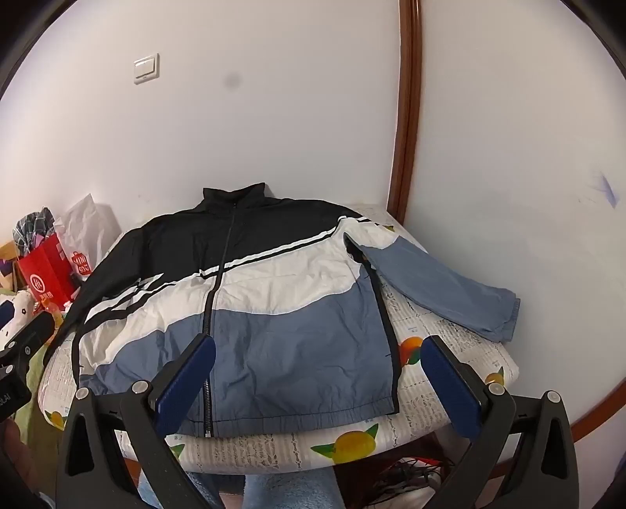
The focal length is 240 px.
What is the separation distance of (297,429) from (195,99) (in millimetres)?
795

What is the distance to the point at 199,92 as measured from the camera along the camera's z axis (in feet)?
1.64

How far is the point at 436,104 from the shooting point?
503mm

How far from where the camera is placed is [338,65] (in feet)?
1.72

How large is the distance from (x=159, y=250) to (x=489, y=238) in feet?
2.56

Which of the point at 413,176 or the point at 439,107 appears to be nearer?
the point at 439,107

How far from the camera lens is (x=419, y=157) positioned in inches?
25.25

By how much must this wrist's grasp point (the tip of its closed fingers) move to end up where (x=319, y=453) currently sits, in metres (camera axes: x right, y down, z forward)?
(-0.002, 0.180, 0.089)

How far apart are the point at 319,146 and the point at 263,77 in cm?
27.6

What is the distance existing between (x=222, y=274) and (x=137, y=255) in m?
0.23

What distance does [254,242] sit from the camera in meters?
0.58

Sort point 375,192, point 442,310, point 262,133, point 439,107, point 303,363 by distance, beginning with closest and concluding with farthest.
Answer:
1. point 303,363
2. point 442,310
3. point 439,107
4. point 262,133
5. point 375,192

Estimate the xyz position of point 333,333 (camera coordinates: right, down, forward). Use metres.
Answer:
(0.021, 0.100, 0.350)

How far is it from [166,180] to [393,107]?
76.1 centimetres

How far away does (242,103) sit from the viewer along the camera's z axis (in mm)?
550

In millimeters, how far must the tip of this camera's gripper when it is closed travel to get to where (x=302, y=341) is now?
218

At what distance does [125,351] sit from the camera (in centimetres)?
27.7

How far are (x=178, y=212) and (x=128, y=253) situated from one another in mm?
241

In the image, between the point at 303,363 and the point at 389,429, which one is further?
the point at 303,363

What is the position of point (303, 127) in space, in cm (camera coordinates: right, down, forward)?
(-4.6, -40.4, 62.7)

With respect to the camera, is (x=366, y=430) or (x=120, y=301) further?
(x=120, y=301)

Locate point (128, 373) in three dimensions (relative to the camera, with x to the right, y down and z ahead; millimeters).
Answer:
(-287, 161, 252)

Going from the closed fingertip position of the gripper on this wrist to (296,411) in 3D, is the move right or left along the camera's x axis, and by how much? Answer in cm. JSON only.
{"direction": "left", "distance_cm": 2.9}

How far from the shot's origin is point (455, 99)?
0.43 metres

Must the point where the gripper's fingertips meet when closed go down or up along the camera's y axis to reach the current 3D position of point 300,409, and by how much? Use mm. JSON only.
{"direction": "down", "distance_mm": 136}

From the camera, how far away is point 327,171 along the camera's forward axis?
721 mm

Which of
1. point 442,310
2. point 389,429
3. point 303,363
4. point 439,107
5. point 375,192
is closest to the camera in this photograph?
point 389,429
